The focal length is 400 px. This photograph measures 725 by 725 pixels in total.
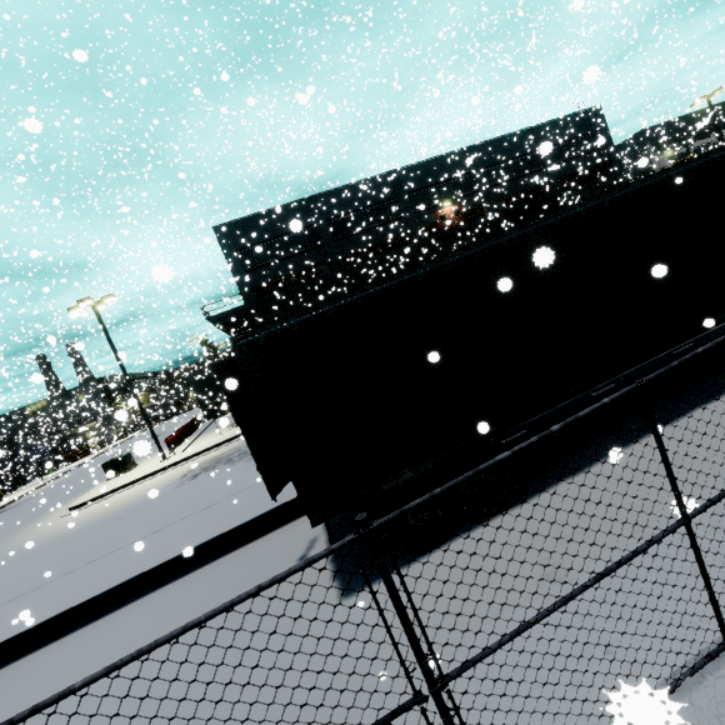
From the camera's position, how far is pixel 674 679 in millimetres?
2707

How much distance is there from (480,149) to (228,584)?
4165cm

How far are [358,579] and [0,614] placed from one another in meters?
9.27

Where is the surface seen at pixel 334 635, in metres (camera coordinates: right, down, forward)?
(-0.35, 3.44, 5.10)

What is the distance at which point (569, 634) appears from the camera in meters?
3.45

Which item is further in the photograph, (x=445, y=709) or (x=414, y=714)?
(x=414, y=714)

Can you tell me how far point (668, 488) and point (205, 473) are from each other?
1621 cm

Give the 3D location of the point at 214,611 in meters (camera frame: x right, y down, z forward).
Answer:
(-0.75, 1.25, 2.05)

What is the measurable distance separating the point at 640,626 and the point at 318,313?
469cm

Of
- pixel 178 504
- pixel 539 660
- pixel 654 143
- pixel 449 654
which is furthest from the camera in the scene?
pixel 654 143

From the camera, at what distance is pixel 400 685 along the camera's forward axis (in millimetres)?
3904

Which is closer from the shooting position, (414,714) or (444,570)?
(414,714)

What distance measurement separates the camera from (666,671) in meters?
2.87

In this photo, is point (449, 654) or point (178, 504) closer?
point (449, 654)

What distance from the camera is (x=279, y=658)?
5109 millimetres

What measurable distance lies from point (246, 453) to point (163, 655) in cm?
1174

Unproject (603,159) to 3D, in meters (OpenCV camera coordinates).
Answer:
(25.23, -21.36, 41.12)

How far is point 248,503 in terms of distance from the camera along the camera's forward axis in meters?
10.0

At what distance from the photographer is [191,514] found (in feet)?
36.0

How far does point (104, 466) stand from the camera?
25307 millimetres

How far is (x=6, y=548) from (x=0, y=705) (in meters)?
15.8

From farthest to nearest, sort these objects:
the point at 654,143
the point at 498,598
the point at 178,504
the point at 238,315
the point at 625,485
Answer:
the point at 654,143 → the point at 238,315 → the point at 178,504 → the point at 625,485 → the point at 498,598

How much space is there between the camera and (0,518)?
31.3 metres
